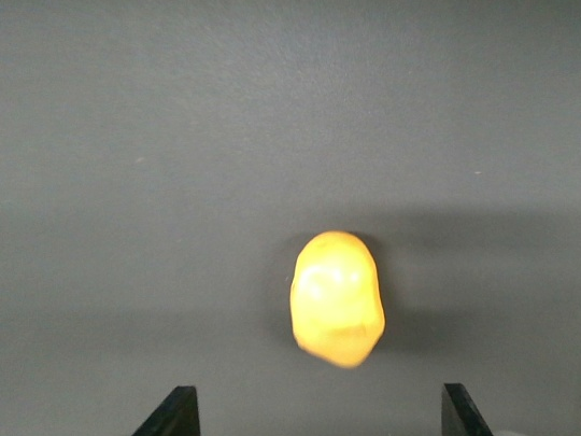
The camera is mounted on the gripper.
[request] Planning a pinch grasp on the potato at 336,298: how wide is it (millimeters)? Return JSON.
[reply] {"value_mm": 60}
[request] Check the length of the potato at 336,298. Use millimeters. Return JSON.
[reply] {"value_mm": 92}
